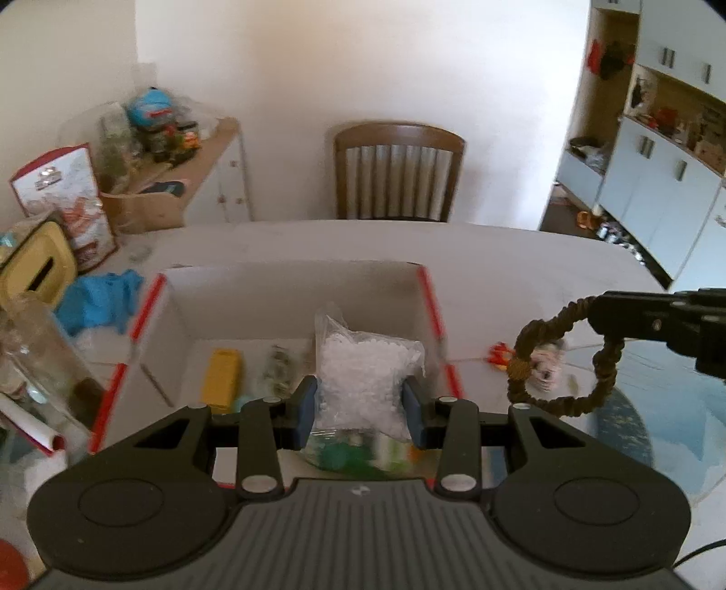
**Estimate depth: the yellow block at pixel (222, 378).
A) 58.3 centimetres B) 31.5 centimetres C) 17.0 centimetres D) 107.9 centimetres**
B)

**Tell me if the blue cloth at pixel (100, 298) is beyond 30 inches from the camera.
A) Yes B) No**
B)

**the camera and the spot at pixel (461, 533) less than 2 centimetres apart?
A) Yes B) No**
B)

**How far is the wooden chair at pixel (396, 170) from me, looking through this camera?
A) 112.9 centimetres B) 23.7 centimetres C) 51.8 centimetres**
A)

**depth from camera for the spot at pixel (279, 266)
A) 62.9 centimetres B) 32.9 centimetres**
B)

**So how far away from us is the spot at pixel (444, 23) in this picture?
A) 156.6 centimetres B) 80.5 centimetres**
B)

